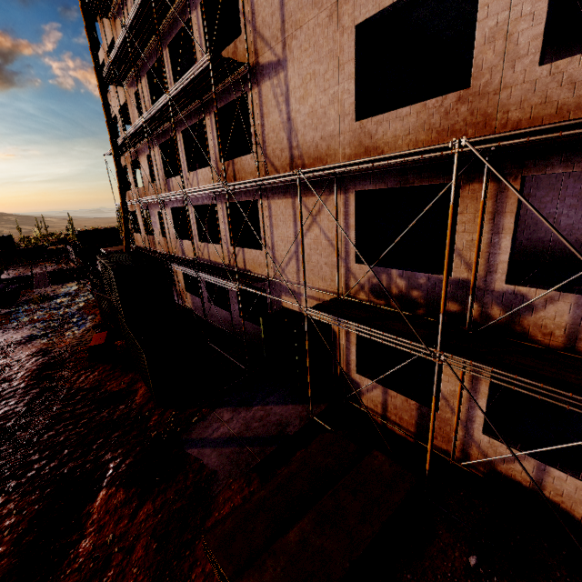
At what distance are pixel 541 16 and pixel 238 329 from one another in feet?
51.0

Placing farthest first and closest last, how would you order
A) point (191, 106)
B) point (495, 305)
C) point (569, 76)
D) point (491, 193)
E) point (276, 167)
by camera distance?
point (191, 106) → point (276, 167) → point (495, 305) → point (491, 193) → point (569, 76)

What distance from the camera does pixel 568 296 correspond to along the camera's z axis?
557 centimetres

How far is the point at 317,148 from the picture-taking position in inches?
366

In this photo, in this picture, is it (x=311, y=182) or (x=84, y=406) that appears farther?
(x=84, y=406)

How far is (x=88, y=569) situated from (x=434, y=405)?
8614 mm

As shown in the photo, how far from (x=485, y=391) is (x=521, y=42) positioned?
7242mm

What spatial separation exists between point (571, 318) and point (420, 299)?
2.97 metres

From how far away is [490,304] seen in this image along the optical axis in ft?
21.7

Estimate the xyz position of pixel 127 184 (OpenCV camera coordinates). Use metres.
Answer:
(-16.35, -10.70, 29.14)

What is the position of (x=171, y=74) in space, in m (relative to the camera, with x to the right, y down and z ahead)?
(-6.40, -11.60, 15.57)

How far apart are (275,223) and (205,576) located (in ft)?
34.8

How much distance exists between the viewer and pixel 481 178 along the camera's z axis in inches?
243

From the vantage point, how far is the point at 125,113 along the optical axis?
2650cm

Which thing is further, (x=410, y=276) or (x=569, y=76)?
(x=410, y=276)

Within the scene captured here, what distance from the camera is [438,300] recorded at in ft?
24.6

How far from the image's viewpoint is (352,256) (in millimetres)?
9289

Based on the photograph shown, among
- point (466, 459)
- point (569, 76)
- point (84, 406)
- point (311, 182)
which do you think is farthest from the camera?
point (84, 406)

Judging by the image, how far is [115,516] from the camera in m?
7.66

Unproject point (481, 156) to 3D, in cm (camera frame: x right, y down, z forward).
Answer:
(302, -212, 461)

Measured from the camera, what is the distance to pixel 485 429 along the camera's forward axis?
7.61m

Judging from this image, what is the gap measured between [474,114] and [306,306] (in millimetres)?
6024
